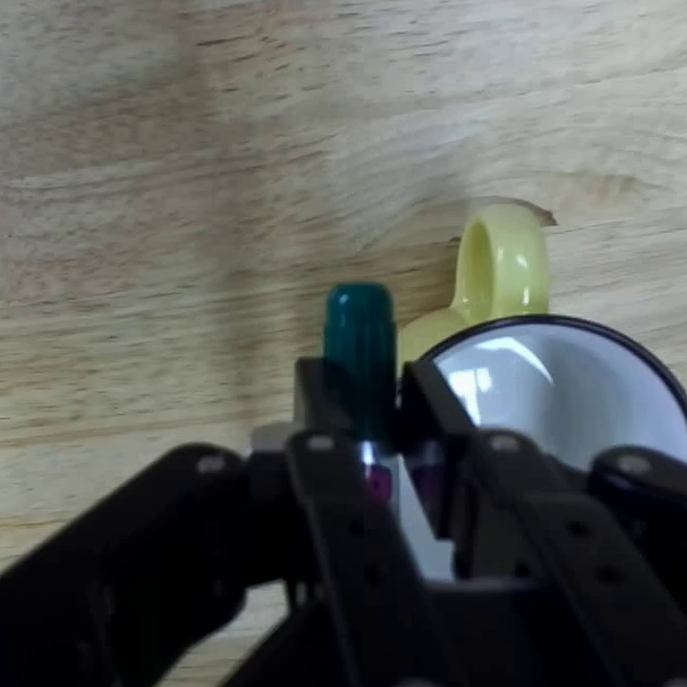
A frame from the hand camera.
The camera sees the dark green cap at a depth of 170 millimeters.
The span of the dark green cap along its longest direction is 35 millimeters.
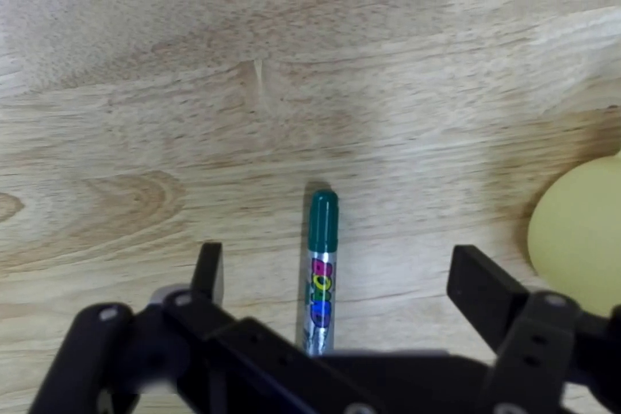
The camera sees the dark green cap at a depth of 233 millimeters.
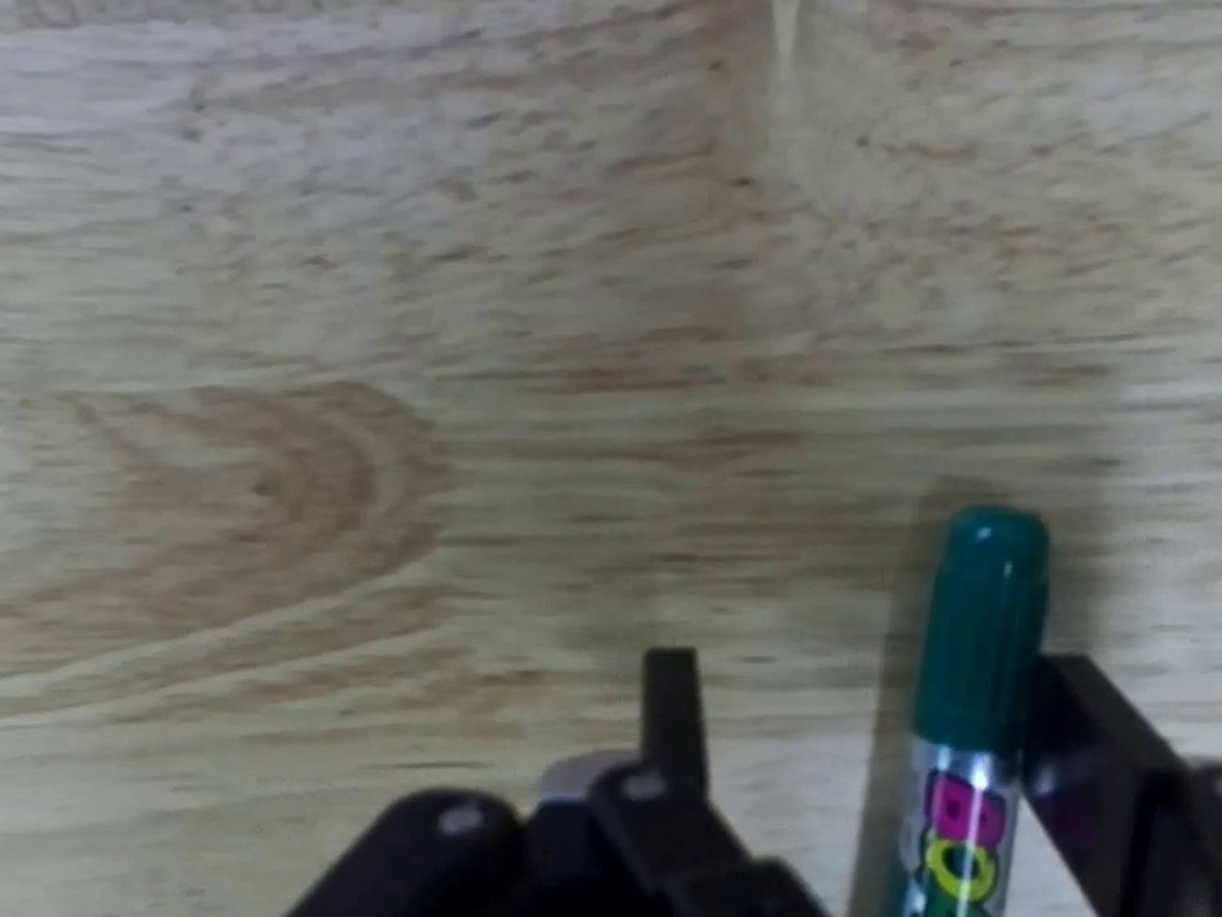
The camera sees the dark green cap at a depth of 169 millimeters.
